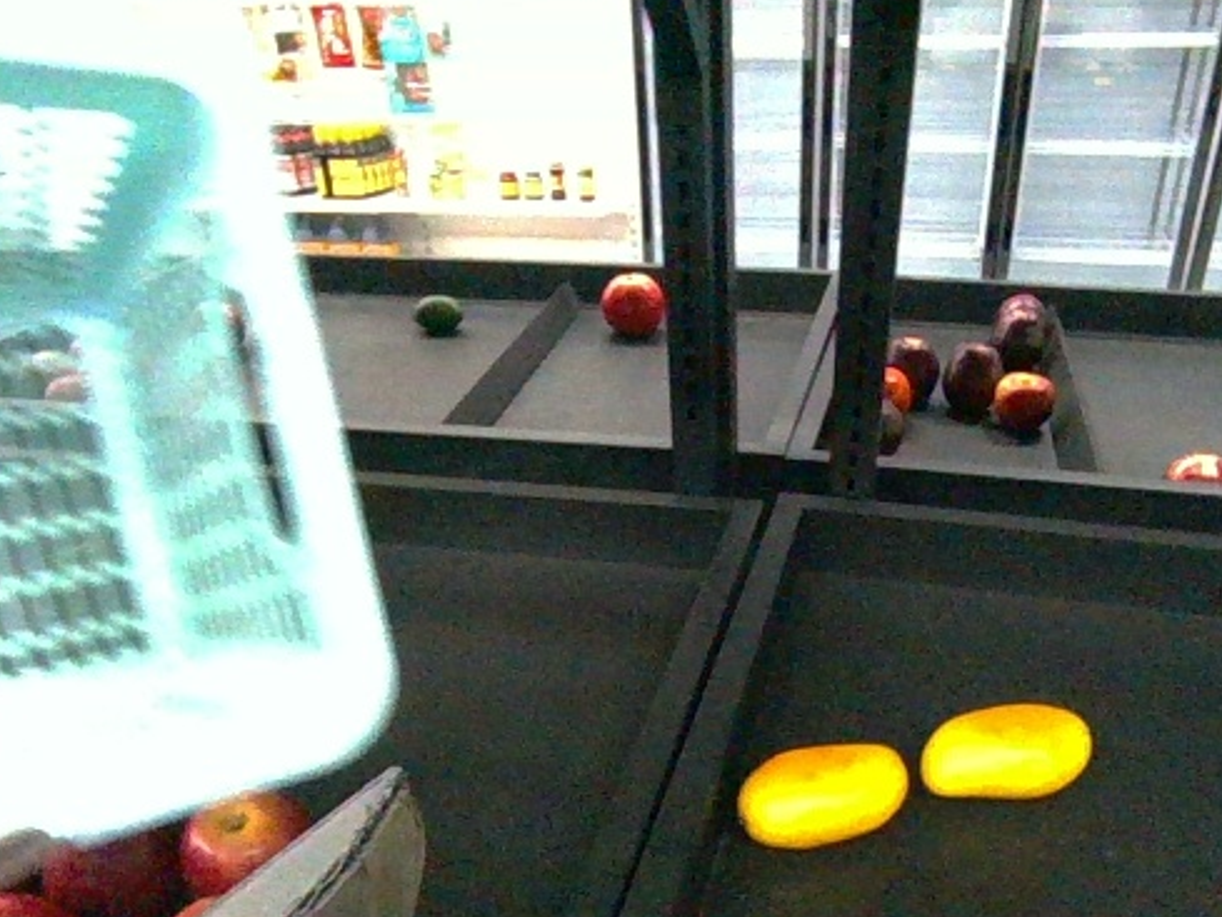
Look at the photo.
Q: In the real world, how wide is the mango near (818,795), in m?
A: Roughly 0.065 m
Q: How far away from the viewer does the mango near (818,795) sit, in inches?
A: Roughly 25.0 in
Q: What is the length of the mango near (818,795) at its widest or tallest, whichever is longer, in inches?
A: Roughly 4.6 in
